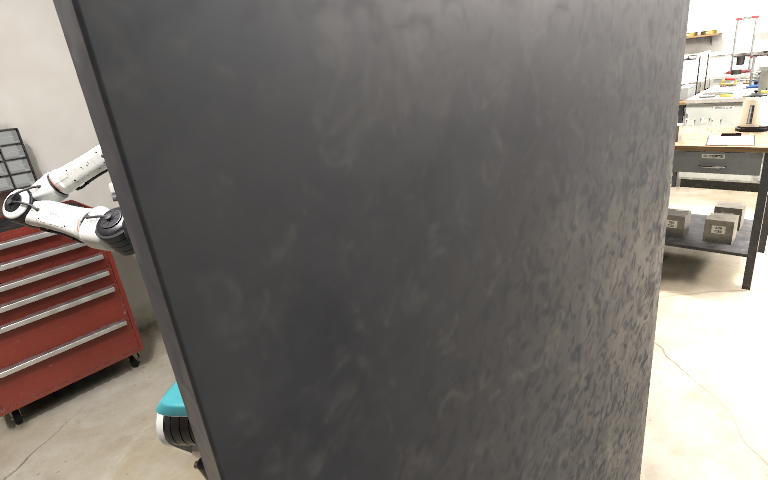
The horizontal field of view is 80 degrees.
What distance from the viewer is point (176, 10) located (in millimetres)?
261

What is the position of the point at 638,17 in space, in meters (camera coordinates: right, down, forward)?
(0.411, -0.359, 0.741)

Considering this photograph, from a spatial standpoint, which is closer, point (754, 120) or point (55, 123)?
point (55, 123)

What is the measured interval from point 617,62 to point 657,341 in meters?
2.116

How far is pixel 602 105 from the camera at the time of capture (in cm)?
70.0

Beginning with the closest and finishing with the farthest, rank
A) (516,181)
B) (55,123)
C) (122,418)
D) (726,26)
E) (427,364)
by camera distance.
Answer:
(427,364) < (516,181) < (122,418) < (55,123) < (726,26)

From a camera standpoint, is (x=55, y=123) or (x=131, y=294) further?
(x=131, y=294)

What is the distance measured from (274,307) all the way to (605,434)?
3.151 feet

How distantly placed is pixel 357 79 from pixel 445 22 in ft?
0.401

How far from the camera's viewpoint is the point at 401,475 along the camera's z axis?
1.622 ft

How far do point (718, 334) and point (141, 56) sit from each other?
287.2 centimetres

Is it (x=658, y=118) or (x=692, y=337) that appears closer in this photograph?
(x=658, y=118)

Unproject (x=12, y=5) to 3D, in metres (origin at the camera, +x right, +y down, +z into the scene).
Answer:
(-1.918, -1.210, 2.372)

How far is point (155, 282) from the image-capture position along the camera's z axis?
0.948 ft

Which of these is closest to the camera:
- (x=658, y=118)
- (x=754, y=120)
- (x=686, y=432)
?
(x=658, y=118)

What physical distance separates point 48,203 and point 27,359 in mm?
1584

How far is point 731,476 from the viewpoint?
1607 millimetres

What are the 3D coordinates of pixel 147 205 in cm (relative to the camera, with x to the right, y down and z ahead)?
(-13.8, -2.0, 26.8)

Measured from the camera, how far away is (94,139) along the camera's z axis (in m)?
2.731

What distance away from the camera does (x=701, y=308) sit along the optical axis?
2.605 meters

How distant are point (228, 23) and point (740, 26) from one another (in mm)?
8442

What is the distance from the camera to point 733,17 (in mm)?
6426

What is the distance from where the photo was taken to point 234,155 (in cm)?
30.0
